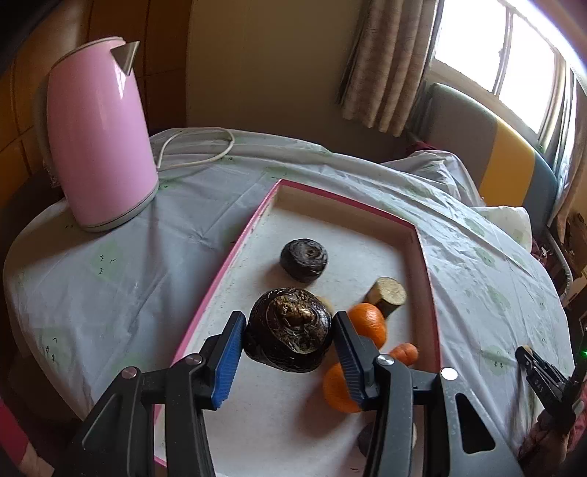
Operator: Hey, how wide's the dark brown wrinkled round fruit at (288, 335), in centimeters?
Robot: approximately 4.2cm
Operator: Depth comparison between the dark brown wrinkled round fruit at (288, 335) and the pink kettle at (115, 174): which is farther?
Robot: the pink kettle
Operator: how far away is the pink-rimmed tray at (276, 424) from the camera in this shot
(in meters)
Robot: approximately 0.121m
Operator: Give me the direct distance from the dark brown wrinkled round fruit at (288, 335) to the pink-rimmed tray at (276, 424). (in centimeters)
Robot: approximately 8.0cm
